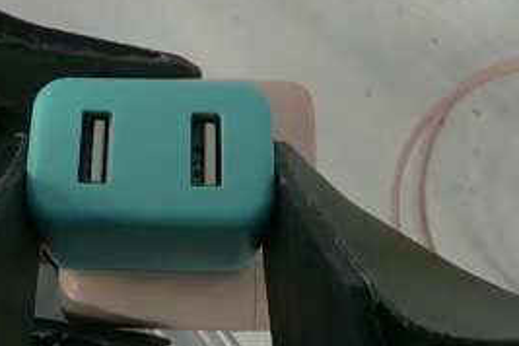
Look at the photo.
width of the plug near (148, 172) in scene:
4.0 cm
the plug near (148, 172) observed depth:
12.2 cm
